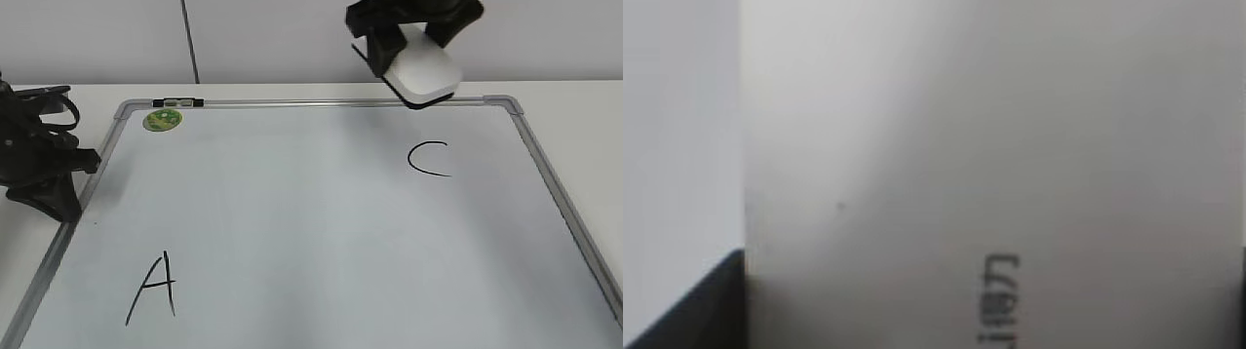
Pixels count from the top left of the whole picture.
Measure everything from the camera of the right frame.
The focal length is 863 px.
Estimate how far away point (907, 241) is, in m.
0.102
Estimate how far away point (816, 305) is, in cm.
10.3
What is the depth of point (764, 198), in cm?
10.2
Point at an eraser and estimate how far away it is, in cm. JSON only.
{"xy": [996, 214], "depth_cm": 10.2}
